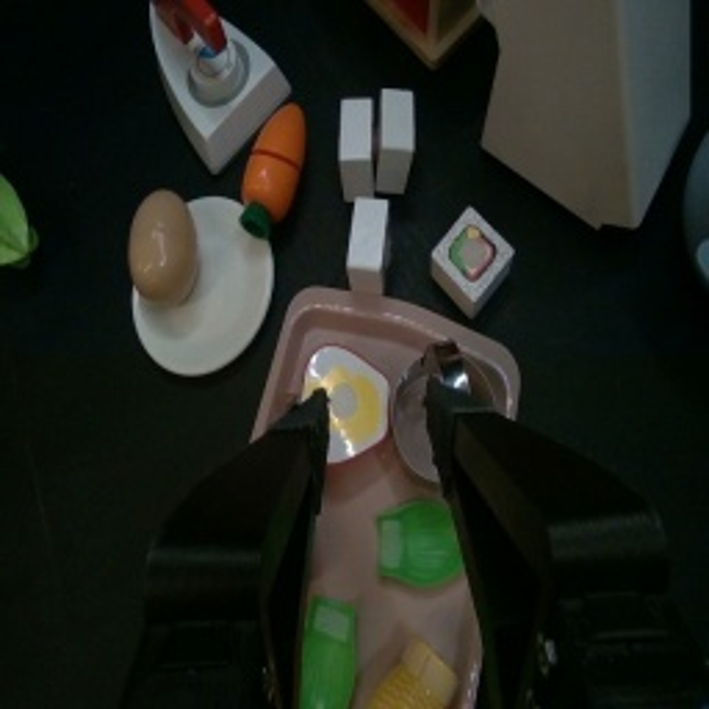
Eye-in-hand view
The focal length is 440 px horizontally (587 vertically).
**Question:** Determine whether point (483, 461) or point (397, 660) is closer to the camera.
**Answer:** point (483, 461)

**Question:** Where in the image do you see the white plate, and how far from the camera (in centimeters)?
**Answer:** (209, 330), 26.9 cm

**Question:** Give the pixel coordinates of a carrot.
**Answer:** (272, 164)

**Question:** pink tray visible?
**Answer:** Yep

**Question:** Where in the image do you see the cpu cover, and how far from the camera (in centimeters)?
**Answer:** Not visible

